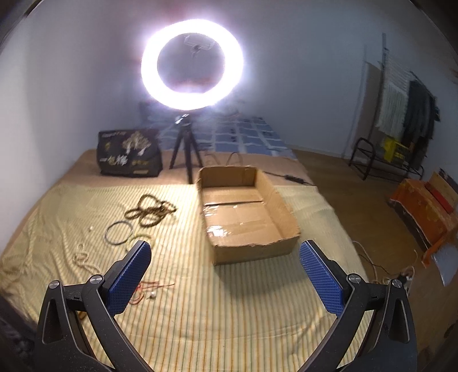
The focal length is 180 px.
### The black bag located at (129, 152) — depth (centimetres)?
I'd estimate 49.0 centimetres.

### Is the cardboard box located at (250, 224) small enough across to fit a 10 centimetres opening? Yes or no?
No.

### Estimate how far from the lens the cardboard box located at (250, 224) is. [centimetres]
38.4 centimetres or so.

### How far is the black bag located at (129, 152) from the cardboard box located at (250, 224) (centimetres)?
The distance is about 42.1 centimetres.

